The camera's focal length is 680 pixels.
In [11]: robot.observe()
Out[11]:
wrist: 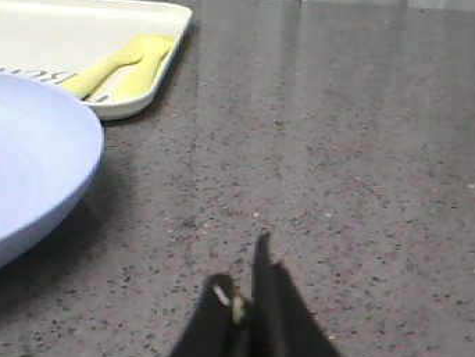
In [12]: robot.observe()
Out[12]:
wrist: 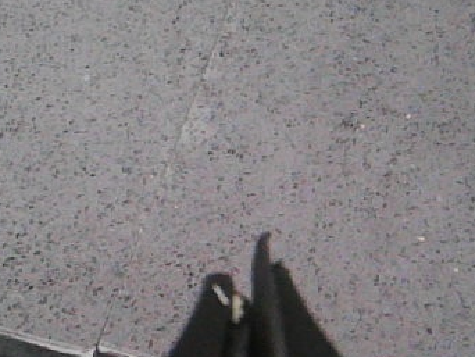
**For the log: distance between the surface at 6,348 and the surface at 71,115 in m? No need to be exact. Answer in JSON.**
{"estimate_m": 0.12}

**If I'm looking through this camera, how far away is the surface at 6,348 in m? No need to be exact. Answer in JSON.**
{"estimate_m": 0.31}

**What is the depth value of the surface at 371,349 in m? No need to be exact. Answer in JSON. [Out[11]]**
{"estimate_m": 0.25}

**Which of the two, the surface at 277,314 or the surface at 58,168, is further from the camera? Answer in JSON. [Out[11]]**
{"estimate": "surface at 58,168"}

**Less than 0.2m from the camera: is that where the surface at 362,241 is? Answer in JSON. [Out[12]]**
{"estimate": false}

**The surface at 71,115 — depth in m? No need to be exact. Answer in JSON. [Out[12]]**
{"estimate_m": 0.36}

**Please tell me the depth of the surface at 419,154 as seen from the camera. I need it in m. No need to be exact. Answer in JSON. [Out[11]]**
{"estimate_m": 0.40}

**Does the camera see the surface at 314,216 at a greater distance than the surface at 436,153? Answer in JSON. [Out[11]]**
{"estimate": false}

